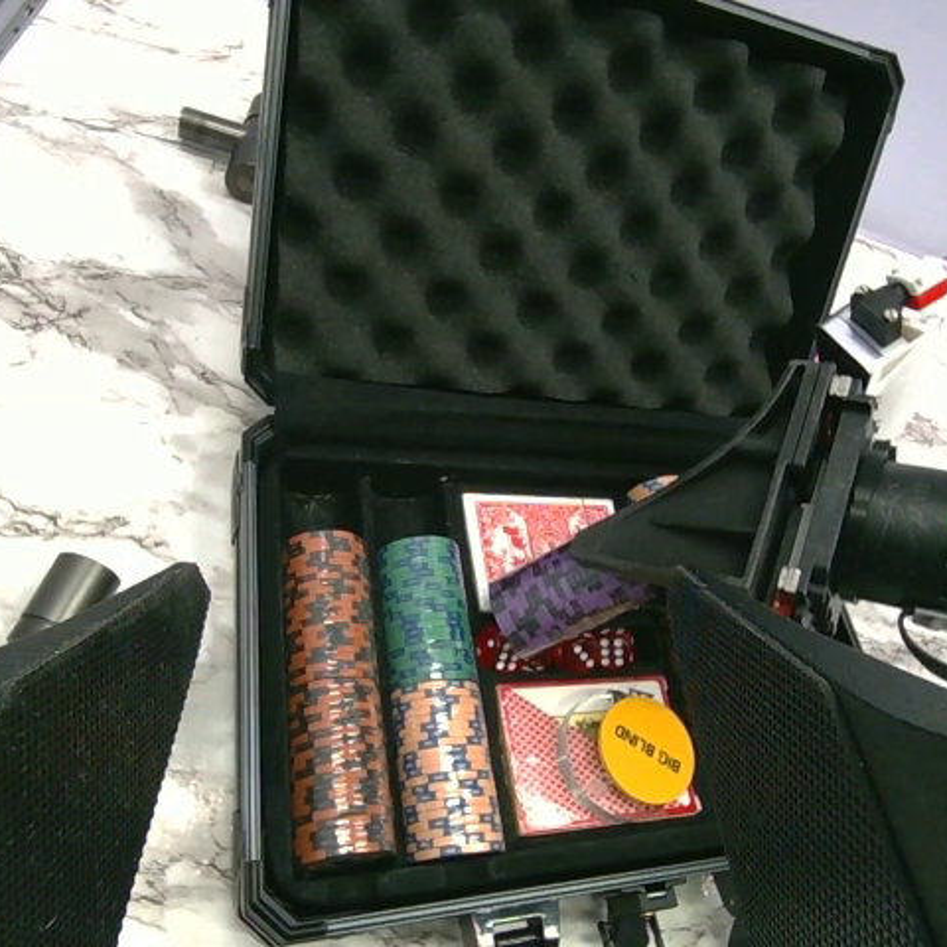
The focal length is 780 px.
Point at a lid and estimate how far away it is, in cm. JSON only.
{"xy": [539, 198], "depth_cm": 38.4}
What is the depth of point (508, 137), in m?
0.368
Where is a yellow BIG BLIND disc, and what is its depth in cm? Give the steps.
Location: (646, 740)
Endpoints: (647, 697), (647, 803)
Size in the image = 803 - 697 = 106 px
True size ≈ 4.7 cm
Depth = focal length * true size / size in the image = 780 * 4.7 / 106 = 34.6 cm
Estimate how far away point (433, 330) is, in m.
0.388
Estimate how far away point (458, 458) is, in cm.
39.5
